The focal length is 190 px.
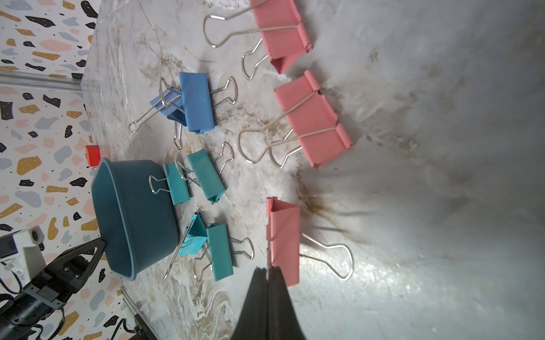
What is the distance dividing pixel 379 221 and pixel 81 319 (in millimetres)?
1023

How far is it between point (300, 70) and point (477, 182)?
10.4 cm

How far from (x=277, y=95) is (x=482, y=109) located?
0.09 meters

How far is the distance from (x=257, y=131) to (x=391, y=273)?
12.5 centimetres

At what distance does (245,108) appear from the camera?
0.16m

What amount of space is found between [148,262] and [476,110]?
1.099 feet

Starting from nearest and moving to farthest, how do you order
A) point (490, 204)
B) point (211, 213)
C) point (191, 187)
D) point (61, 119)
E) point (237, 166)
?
1. point (490, 204)
2. point (237, 166)
3. point (211, 213)
4. point (191, 187)
5. point (61, 119)

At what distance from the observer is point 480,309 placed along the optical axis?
86 millimetres

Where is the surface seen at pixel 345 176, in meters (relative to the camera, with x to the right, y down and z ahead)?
(0.047, 0.004, 0.116)

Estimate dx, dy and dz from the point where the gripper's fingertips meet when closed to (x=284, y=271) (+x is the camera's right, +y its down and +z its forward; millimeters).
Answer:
(9, 9, 23)

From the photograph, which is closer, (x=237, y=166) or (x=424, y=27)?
(x=424, y=27)

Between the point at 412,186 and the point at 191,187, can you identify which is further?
the point at 191,187

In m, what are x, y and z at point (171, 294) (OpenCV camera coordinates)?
(-0.184, 0.223, 0.362)

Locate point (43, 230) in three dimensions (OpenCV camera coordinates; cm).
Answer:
(-73.1, 18.7, 62.0)

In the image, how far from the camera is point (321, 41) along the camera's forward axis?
0.375 feet

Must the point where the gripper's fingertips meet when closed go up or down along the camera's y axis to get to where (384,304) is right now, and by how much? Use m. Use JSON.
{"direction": "down", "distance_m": 0.024}

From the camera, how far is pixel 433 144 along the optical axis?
0.289 ft

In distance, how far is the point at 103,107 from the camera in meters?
0.49

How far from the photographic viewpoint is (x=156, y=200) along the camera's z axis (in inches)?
10.62

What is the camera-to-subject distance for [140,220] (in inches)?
9.65

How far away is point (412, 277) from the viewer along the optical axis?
0.331ft

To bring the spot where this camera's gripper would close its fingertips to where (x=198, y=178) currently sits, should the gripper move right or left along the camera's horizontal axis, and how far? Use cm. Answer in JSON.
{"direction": "left", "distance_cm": 7.1}

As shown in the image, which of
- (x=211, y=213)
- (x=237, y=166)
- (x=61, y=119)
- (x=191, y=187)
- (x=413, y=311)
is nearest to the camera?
(x=413, y=311)

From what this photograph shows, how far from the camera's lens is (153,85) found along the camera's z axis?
27.4cm

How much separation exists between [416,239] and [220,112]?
0.17 meters

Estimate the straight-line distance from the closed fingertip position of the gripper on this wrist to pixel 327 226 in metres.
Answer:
0.05

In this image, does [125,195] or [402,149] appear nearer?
[402,149]
